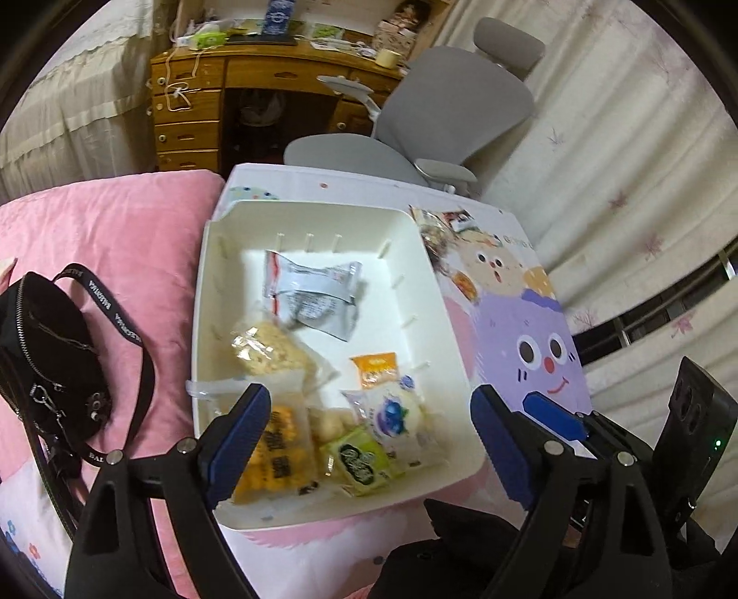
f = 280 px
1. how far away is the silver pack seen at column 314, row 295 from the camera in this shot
30 centimeters
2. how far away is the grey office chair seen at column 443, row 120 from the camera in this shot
73 centimeters
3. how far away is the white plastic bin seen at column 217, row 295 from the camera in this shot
29 centimeters
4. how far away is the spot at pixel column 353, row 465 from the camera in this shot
22 centimeters
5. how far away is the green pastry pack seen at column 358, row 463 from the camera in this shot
22 centimeters
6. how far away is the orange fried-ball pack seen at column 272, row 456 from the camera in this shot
18 centimeters
